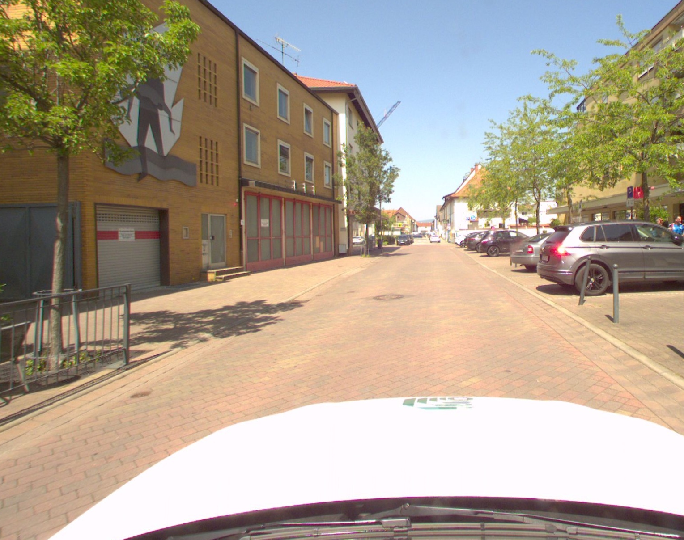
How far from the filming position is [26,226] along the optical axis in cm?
1270

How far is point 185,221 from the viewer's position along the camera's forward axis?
1593 centimetres

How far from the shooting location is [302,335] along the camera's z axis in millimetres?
7309

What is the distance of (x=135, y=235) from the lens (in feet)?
47.1

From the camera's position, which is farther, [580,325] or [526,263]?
[526,263]

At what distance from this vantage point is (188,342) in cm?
751

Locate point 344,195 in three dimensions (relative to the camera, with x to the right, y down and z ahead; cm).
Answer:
(33, -526, 3129)

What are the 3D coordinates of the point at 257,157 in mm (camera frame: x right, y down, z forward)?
(-3610, -5058, 20391)

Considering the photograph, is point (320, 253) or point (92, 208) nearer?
point (92, 208)

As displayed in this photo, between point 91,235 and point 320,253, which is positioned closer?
point 91,235

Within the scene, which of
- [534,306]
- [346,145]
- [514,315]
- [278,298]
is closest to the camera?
[514,315]

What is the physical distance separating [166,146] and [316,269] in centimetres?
819

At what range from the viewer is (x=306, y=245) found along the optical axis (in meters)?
25.9

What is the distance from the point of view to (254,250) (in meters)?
20.2

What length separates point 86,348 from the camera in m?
7.44

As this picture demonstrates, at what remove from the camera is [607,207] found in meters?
29.0

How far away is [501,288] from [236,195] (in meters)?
11.9

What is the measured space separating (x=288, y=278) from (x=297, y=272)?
9.49 ft

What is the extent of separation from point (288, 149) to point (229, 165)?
5640mm

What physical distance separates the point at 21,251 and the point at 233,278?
5.87 meters

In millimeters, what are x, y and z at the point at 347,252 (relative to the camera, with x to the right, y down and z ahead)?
(636, -1254, 31492)

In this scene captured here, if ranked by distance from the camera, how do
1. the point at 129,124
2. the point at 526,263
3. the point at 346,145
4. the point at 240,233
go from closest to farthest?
the point at 129,124
the point at 526,263
the point at 240,233
the point at 346,145

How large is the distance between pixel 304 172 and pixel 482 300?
1787 centimetres
